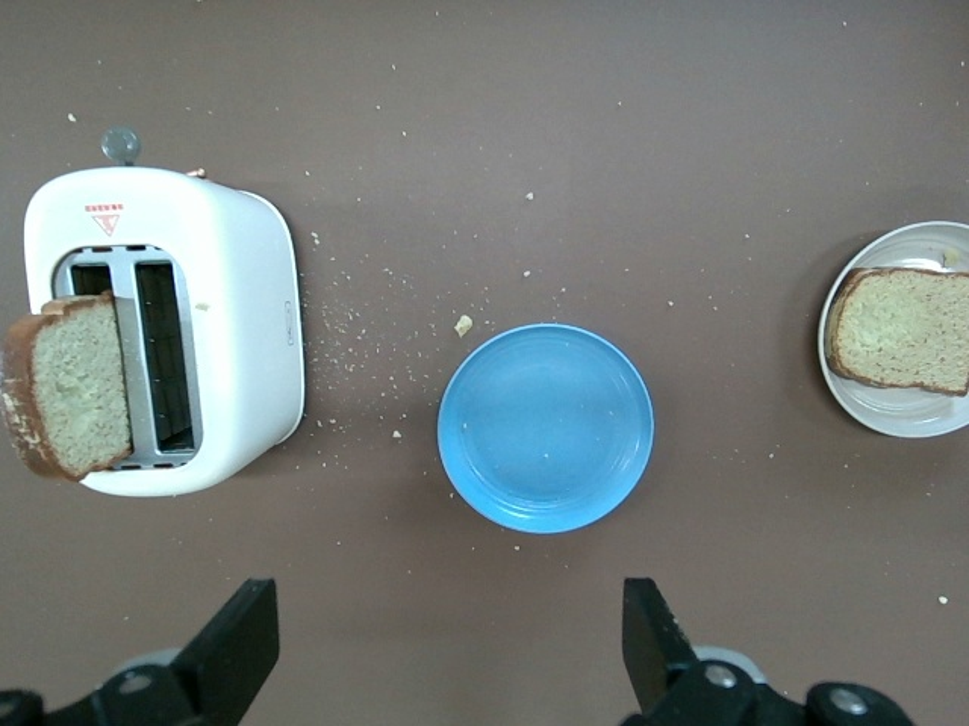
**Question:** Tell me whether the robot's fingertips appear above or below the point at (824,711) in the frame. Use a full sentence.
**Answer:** The robot's fingertips appear above the point at (824,711) in the frame.

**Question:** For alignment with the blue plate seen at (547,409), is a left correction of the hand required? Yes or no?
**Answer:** no

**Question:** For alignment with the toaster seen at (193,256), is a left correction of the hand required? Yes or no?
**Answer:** yes

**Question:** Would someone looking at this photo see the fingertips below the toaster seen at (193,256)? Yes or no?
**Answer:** Yes.

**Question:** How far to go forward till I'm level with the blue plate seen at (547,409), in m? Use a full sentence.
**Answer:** The forward distance from the fingertips along the gripper's pointing direction to the blue plate seen at (547,409) is 0.388 meters.

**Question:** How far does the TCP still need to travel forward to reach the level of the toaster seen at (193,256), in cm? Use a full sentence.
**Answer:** Moving straight along its axis, the tool tip reaches the level of the toaster seen at (193,256) after 22.1 centimeters.

